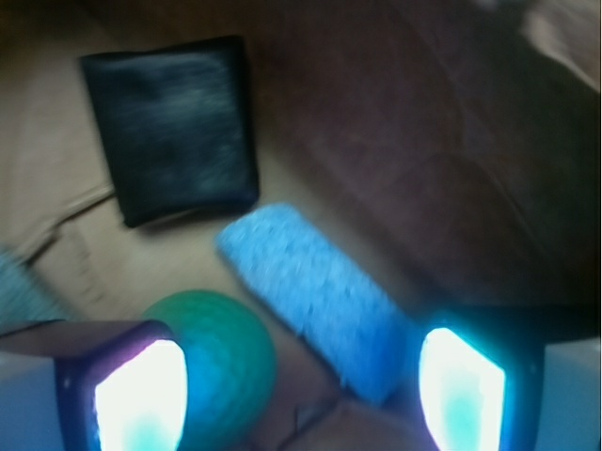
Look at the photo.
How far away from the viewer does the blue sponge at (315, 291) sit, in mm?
104
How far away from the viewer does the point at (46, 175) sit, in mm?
103
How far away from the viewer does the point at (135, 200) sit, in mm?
88
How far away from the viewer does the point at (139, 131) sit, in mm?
83
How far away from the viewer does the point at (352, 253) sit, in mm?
109
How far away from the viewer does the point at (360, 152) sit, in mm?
111
